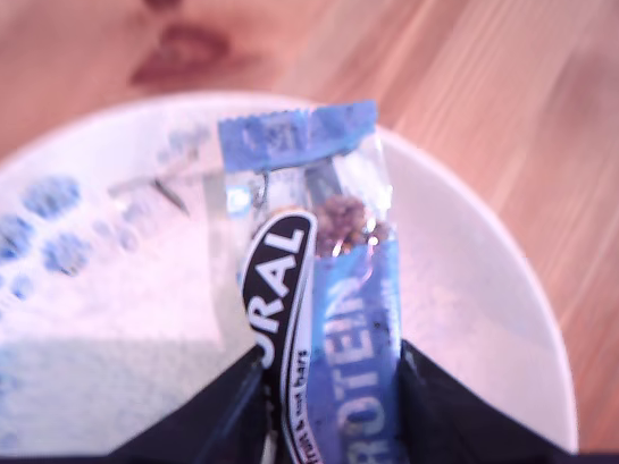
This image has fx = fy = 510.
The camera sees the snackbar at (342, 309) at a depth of 11.6 cm.
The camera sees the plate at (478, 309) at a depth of 16.5 cm.
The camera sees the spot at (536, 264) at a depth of 19.6 cm.
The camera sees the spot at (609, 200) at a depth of 20.5 cm.
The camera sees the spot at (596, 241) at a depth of 20.1 cm.
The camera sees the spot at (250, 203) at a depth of 12.2 cm.
